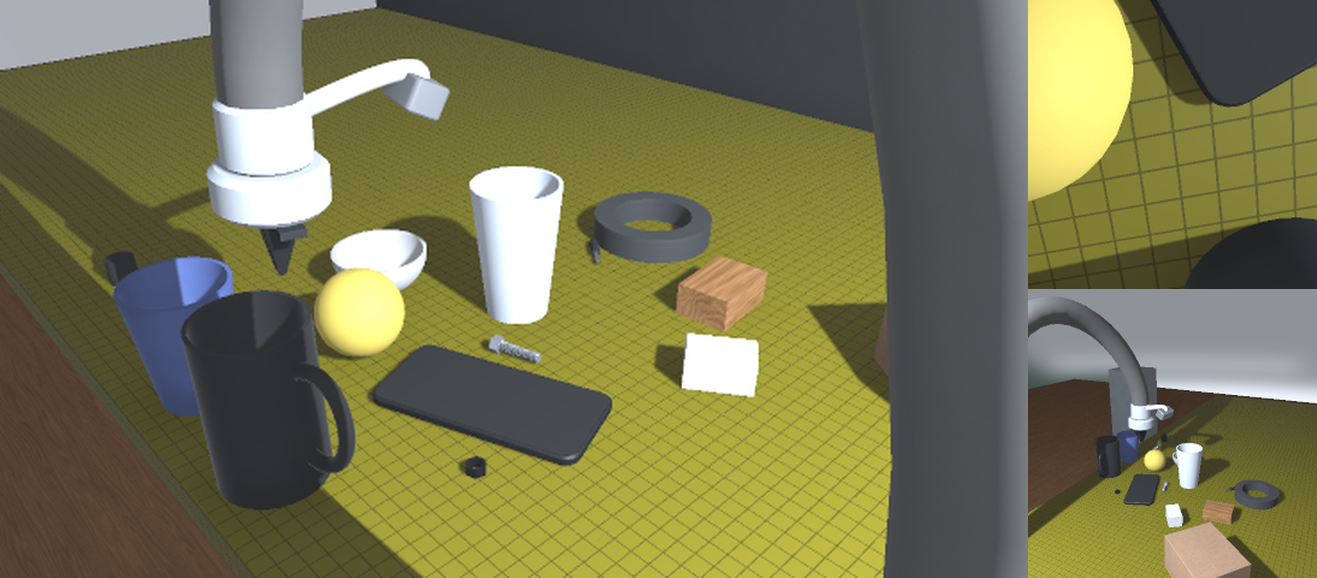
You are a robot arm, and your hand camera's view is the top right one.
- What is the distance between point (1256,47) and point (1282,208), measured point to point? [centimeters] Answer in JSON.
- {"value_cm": 6.3}
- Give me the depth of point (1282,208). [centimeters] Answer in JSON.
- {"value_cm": 22.6}
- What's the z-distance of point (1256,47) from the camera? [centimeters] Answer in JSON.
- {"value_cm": 19.2}
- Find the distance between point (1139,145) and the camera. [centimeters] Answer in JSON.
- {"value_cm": 20.7}
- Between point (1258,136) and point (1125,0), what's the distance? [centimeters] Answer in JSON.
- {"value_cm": 6.4}
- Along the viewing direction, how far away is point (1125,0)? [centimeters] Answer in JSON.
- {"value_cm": 18.7}
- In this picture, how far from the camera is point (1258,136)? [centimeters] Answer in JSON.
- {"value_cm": 21.3}
